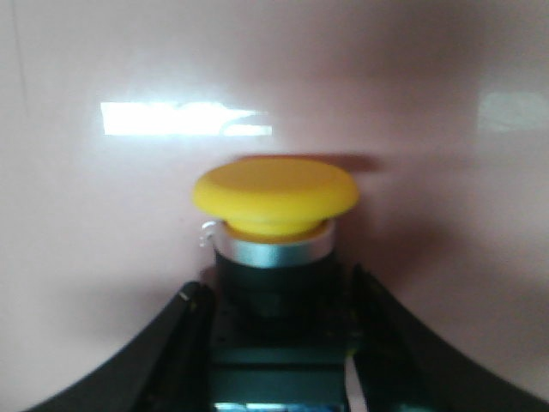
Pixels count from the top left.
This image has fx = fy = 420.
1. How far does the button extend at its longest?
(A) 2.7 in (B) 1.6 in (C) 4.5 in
B
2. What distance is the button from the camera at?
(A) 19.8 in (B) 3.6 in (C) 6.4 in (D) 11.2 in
B
